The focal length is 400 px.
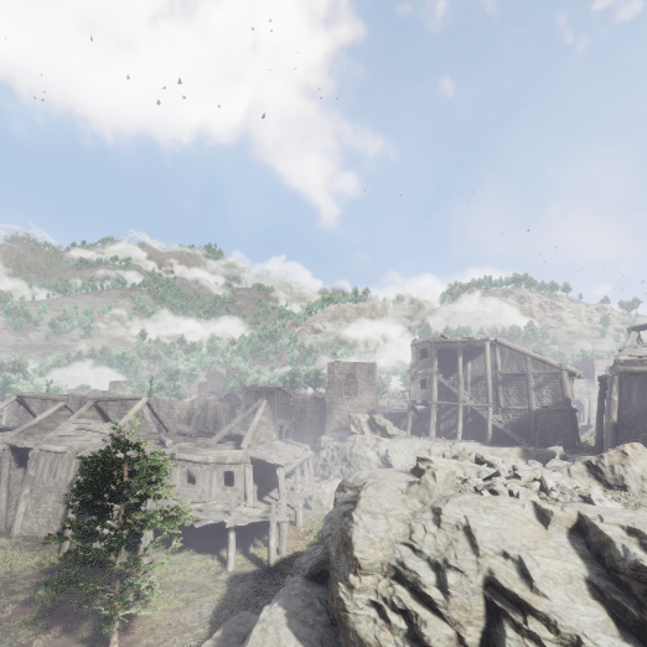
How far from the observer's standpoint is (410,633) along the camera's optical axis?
7777 mm

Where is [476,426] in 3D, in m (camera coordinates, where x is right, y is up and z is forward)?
(13.18, -9.23, 34.06)

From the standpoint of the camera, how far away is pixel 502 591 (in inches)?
294

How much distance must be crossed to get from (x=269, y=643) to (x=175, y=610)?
8665 mm

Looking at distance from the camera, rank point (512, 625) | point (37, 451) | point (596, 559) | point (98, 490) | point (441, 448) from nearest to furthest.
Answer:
point (512, 625)
point (596, 559)
point (98, 490)
point (37, 451)
point (441, 448)

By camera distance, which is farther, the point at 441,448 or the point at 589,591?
the point at 441,448

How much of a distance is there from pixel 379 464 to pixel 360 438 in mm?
3530

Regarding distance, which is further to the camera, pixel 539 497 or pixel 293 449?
pixel 293 449

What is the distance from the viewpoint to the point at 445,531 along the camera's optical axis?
8.82 m

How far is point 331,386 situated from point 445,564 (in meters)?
41.3

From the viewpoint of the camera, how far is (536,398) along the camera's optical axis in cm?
3188

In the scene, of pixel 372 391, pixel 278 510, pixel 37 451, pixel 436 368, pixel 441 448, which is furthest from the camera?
pixel 372 391

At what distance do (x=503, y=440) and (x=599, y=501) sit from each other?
2521cm

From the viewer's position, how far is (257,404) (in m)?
27.6

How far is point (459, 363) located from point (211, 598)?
2556cm

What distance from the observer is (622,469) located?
11649 mm

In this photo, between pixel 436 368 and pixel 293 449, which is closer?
pixel 293 449

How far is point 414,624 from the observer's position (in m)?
7.77

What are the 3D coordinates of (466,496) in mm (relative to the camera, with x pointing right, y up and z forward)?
(3499, -4315, 9531)

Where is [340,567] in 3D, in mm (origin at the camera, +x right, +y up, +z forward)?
(404, -6043, 9319)

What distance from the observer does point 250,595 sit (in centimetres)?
1688

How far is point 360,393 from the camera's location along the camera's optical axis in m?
48.2

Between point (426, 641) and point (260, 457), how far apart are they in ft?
54.6
